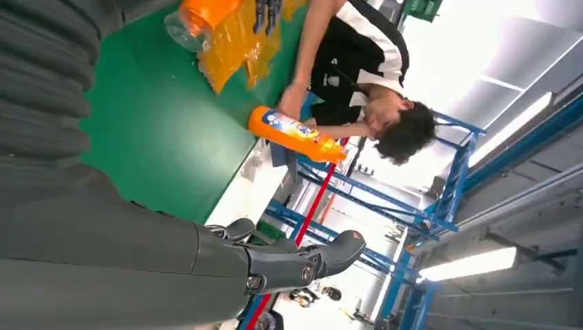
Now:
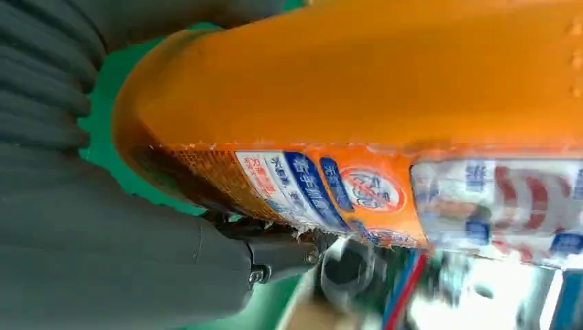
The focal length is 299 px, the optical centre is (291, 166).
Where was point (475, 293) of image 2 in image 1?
[327, 297]
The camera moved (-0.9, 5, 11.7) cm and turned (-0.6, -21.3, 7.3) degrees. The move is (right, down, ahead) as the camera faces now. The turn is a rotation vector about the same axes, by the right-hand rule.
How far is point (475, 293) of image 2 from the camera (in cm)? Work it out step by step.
In image 1: (327, 297)
Lens distortion: small
Corrected for the turn = (327, 297) rotated by (0.6, 21.3, -7.3) degrees = (470, 297)
Disparity in x = 470 - 475 = -5 px, too small to triangulate
Depth ~ 326.1 cm
